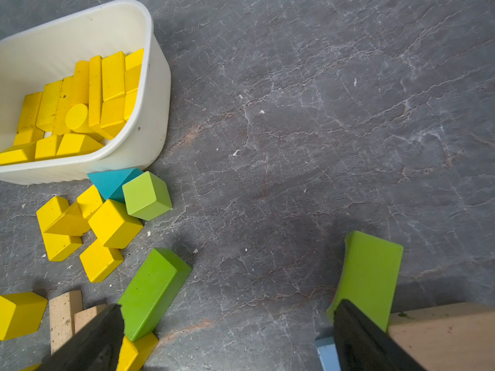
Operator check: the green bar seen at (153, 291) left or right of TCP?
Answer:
Left.
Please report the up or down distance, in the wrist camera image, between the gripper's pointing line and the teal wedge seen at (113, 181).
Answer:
Up 0.002 m.
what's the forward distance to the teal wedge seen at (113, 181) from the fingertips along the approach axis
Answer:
About 0.133 m.
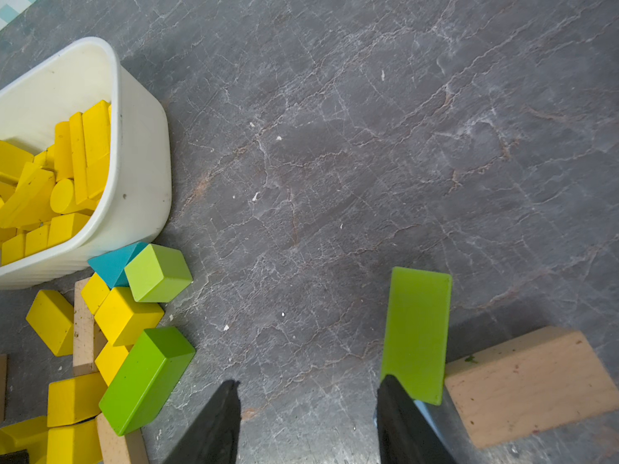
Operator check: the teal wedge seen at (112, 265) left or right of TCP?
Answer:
Left.
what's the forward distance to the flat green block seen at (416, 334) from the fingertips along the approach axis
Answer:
About 0.044 m.
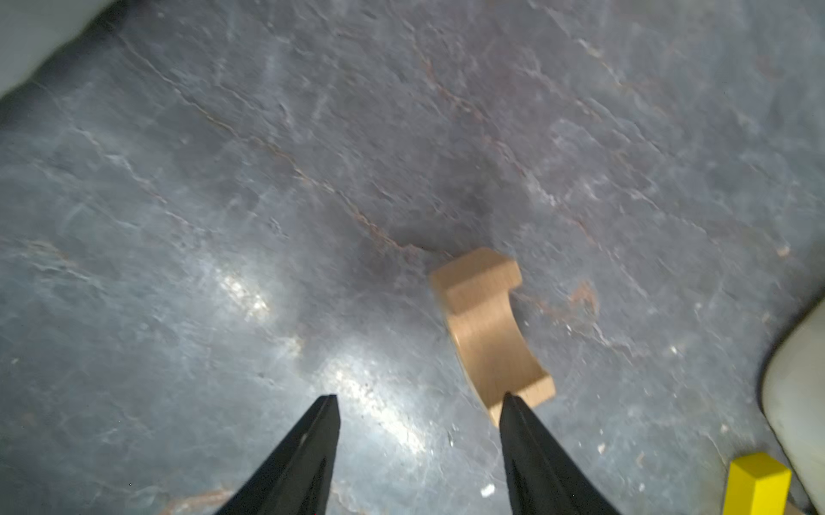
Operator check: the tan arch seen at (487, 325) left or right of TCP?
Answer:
Right.
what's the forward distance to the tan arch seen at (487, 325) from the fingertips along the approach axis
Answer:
About 0.039 m.
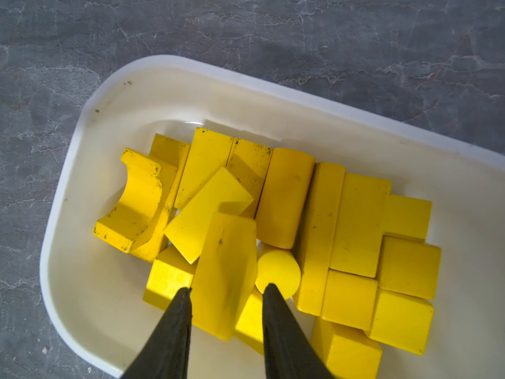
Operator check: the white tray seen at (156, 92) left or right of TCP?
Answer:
Left.
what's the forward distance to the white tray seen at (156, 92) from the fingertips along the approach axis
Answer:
About 0.086 m.
